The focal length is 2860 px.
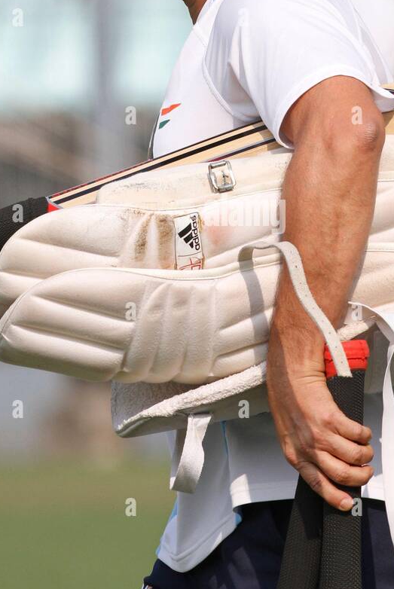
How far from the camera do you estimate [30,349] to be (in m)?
3.54

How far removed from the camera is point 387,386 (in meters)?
3.62

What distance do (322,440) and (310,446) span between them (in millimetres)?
33

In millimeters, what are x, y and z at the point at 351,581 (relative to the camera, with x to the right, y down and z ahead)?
(187, 348, 3474)

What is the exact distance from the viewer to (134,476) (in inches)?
627

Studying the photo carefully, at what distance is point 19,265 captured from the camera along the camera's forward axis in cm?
353

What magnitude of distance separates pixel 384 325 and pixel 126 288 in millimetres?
333

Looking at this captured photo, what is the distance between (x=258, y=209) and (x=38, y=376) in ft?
49.1

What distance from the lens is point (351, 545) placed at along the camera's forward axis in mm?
3516

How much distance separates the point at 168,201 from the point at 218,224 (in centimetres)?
7

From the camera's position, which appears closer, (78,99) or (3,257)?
(3,257)

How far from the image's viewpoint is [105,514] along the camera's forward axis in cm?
1373

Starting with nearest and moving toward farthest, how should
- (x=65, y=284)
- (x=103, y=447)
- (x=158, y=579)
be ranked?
(x=65, y=284) < (x=158, y=579) < (x=103, y=447)

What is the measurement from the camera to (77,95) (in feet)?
61.5

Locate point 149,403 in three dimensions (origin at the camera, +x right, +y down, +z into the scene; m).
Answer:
(-0.06, 0.14, 3.75)

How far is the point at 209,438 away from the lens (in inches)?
158

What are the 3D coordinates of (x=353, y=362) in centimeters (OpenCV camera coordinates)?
(19, 8, 350)

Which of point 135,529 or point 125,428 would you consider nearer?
point 125,428

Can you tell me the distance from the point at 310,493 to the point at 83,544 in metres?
8.67

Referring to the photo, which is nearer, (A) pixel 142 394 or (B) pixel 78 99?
(A) pixel 142 394

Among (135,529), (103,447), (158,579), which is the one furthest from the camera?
(103,447)

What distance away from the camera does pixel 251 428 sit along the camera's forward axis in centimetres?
390

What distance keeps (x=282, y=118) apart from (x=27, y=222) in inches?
13.8
